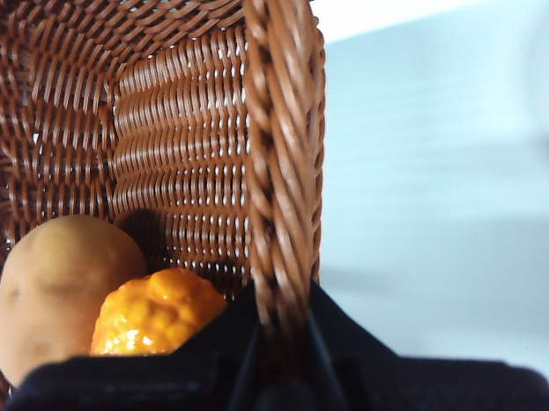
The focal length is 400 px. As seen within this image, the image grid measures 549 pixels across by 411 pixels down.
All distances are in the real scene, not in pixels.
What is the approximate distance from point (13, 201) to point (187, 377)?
203 millimetres

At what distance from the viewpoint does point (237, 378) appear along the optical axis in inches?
2.64

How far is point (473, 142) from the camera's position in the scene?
0.264 m

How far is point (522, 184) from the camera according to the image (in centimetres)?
24.1

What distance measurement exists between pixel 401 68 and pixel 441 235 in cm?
13.9

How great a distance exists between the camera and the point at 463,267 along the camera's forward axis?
24.5 cm

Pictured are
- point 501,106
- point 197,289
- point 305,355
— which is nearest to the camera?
point 305,355

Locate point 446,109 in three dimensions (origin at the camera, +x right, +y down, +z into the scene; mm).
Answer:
(122, -68, 281)

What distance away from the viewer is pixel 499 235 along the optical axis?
23.9cm

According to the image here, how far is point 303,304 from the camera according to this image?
0.096 m

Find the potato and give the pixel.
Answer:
(55,284)

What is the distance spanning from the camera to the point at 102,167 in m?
0.234

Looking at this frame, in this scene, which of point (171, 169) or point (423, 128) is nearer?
point (171, 169)

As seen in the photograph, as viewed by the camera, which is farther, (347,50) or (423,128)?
(347,50)

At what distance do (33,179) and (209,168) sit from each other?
4.10 inches

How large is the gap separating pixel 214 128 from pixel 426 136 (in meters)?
0.167

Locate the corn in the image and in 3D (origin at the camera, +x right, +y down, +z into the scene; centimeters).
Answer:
[156,315], at (-4.1, 3.9, 14.1)

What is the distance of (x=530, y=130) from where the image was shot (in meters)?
0.247

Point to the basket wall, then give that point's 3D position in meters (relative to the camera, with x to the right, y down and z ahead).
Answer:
(169, 143), at (-0.054, -0.032, 0.205)

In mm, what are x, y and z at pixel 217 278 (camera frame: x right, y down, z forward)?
(-26, 34, 183)
